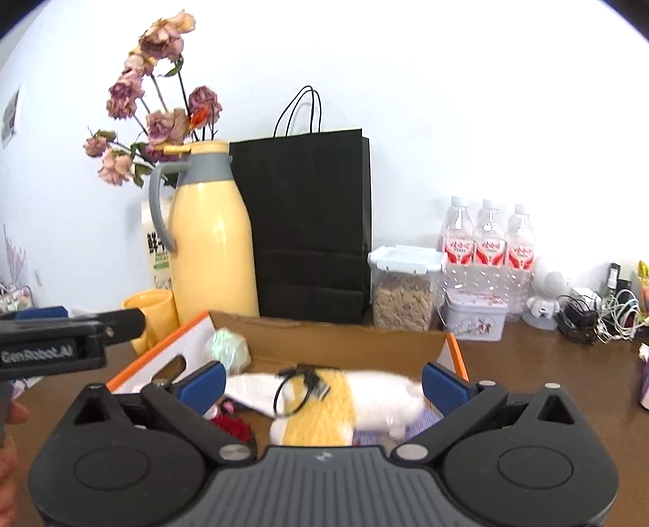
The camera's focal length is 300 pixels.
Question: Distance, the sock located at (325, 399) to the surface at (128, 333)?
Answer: The surface at (128, 333) lies at a distance from the sock located at (325, 399) of about 14.4 centimeters.

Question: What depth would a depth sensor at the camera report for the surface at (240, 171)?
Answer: From the viewpoint of this photo, the surface at (240, 171) is 50.2 centimeters away.

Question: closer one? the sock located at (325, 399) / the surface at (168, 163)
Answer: From the camera's viewpoint, the closer of the sock located at (325, 399) and the surface at (168, 163) is the sock located at (325, 399).

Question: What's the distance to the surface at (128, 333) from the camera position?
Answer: The depth at the surface at (128, 333) is 14.9 centimeters.

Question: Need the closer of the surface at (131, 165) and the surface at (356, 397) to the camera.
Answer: Between the surface at (131, 165) and the surface at (356, 397), the one more in the foreground is the surface at (356, 397).

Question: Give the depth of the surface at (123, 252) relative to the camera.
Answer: The surface at (123, 252) sits 77.5 centimeters from the camera.

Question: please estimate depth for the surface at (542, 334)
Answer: By my estimate, the surface at (542, 334) is 45.6 centimeters from the camera.

